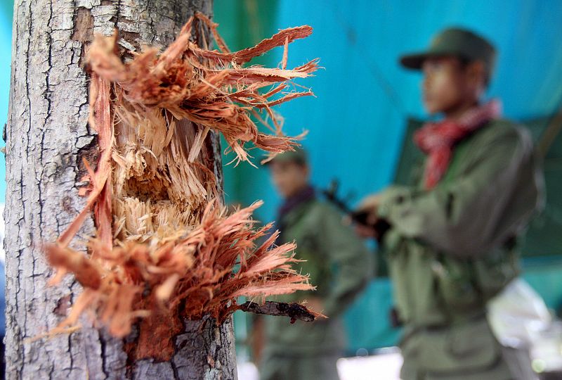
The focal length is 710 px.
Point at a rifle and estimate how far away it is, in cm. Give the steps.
Location: (350, 212)
Edge pixels: (321, 189), (383, 232)
Apparent size = √((383 − 321)² + (232 − 189)²) = 75 px
Physical size ≈ 22.7 cm
Distance = focal length × physical size ÷ apparent size = 710 × 22.7 ÷ 75 = 214.9 cm
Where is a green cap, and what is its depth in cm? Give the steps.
Location: (454, 48)
Edge pixels: (400, 58), (493, 46)
Apparent size = √((493 − 400)² + (58 − 46)²) = 94 px
Physical size ≈ 26.4 cm
Distance = focal length × physical size ÷ apparent size = 710 × 26.4 ÷ 94 = 199.4 cm
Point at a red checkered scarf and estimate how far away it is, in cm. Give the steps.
Location: (449, 137)
Edge pixels: (423, 174), (494, 100)
Apparent size = √((494 − 423)² + (174 − 100)²) = 103 px
Physical size ≈ 27.8 cm
Distance = focal length × physical size ÷ apparent size = 710 × 27.8 ÷ 103 = 191.6 cm
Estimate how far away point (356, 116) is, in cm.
255.1
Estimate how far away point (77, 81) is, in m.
1.006
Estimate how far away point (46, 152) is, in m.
1.001
